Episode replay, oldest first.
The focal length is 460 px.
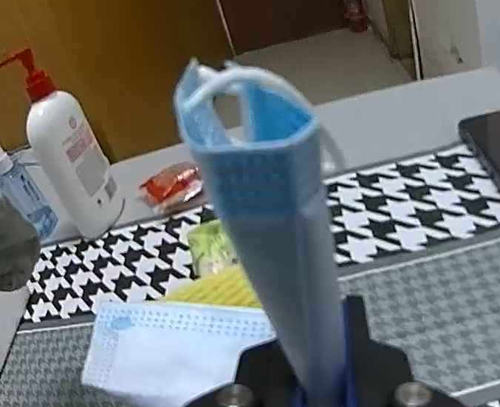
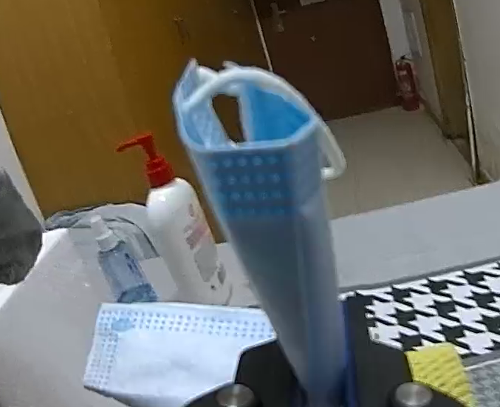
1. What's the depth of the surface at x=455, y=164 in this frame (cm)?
It's roughly 236.9 cm from the lens.
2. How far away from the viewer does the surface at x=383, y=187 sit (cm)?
Depth: 241.4 cm.
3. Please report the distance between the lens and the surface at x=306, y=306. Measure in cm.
Close to 7.1 cm.
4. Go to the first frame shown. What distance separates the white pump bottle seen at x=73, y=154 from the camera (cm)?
41.2 cm.
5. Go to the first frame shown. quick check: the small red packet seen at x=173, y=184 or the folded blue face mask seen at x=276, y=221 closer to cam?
The nearer one is the folded blue face mask.
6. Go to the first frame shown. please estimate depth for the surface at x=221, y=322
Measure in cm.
That's 14.6 cm.
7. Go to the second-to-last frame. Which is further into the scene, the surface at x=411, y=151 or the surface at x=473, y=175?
Farther: the surface at x=411, y=151
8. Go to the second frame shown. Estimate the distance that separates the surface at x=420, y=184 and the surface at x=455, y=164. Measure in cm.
The distance is about 29.1 cm.
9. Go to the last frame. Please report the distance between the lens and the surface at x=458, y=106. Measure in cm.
257.9 cm or so.
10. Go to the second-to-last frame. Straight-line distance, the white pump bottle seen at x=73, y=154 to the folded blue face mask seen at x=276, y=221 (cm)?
It comes to 39.4 cm.
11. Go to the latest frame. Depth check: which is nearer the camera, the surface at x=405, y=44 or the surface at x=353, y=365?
The surface at x=353, y=365.
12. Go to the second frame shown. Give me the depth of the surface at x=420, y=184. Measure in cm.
228.4 cm, roughly.
